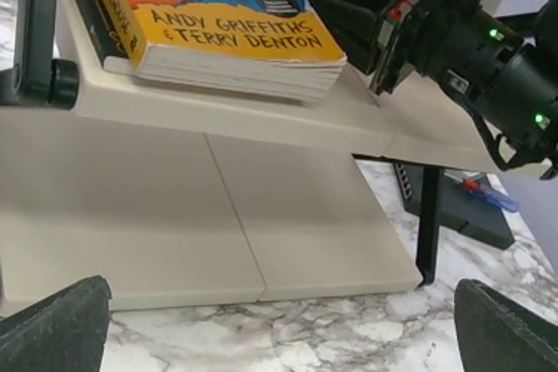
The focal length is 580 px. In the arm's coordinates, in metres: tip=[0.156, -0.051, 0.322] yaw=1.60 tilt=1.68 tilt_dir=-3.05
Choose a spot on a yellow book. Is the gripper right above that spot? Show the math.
Yellow book: at (205, 8)
Where the gripper would land: below the image
Error right in the image ≈ -0.033 m
Error up in the image ≈ 0.233 m
Image right, in the arm's axes = (cos(yaw), sin(yaw)) = (cos(1.60), sin(1.60)) = (-0.029, 1.000)
Image up, in the arm's axes = (-sin(yaw), cos(yaw)) = (-1.000, -0.029)
Move = error right × image right + error up × image up = -0.033 × (-0.029, 1.000) + 0.233 × (-1.000, -0.029) = (-0.232, -0.040) m
Goal = tip + move = (0.156, -0.051) + (-0.232, -0.040) = (-0.076, -0.091) m
Length of the move = √((-0.232)² + (-0.040)²) = 0.235 m
Lined up (within 0.02 m)? 0.235 ≥ 0.02, so no
